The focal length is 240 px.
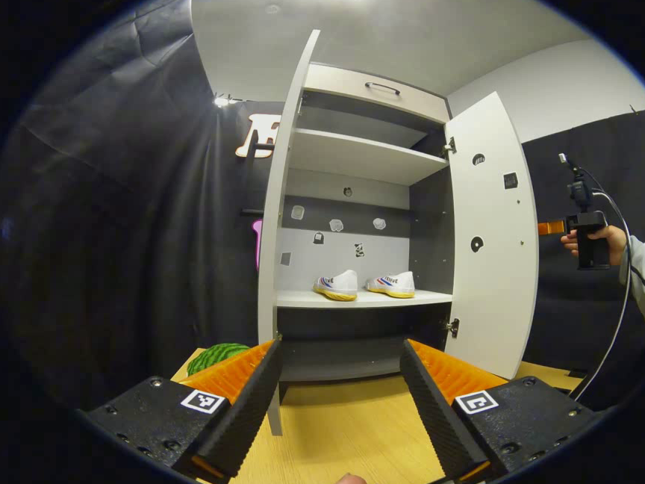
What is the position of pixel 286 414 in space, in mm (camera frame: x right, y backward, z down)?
(-88, -380, 420)

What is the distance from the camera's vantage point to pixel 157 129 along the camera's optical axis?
0.526 metres

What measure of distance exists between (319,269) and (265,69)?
131.9cm

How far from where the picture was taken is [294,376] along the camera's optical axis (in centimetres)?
45.5

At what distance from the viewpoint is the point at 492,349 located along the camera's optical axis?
0.366m

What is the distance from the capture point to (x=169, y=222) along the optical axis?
77.5cm

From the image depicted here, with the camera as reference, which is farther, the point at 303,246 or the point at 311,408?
the point at 303,246

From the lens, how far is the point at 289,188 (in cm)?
73.7

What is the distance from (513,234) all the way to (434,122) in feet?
1.466

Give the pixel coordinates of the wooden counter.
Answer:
(343, 432)

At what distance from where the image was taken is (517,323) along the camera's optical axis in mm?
324

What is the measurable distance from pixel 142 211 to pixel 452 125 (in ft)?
3.177

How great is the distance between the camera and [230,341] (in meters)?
0.891

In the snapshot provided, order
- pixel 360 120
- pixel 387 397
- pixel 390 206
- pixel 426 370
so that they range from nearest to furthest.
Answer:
pixel 426 370 < pixel 387 397 < pixel 360 120 < pixel 390 206

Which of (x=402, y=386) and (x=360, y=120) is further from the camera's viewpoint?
(x=360, y=120)

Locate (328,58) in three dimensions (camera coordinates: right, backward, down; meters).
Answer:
(0.002, -1.114, -1.357)

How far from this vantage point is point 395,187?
0.807 m

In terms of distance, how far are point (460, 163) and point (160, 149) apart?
908 millimetres
